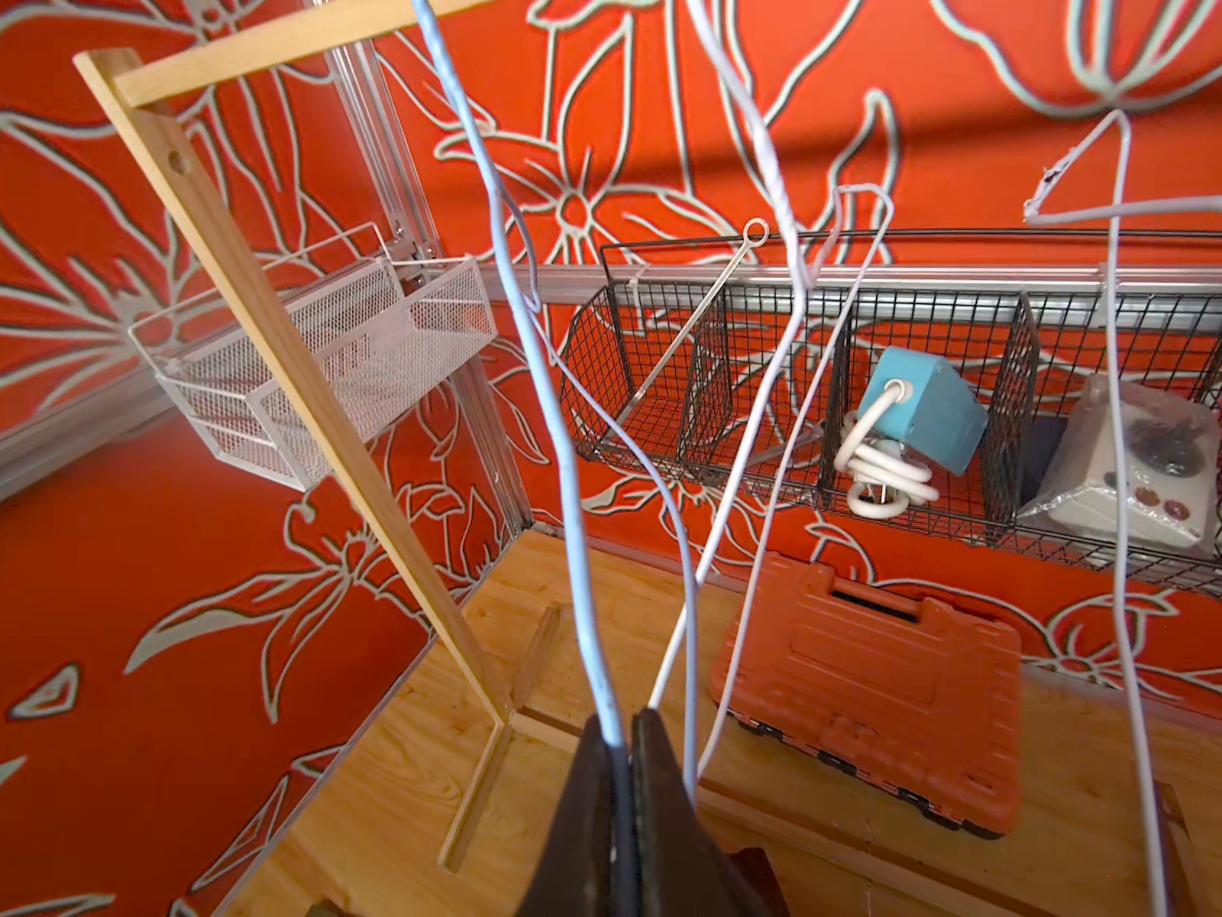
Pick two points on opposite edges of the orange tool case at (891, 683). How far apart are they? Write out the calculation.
Real size: about 18.8 cm
Opposite edges: (862, 779), (917, 601)
Size in pixels = sqrt((917 - 862)^2 + (779 - 601)^2) = 186 px
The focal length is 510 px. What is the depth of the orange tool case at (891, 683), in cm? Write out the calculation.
Distance from the camera = focal length * real size / size in pixels = 510 * 18.8 / 186 = 51.5 cm
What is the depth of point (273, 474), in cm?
41.6
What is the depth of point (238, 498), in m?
0.507
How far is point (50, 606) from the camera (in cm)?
40.1
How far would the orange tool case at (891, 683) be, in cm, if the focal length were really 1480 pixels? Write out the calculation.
Distance from the camera = focal length * real size / size in pixels = 1480 * 18.8 / 186 = 149.6 cm
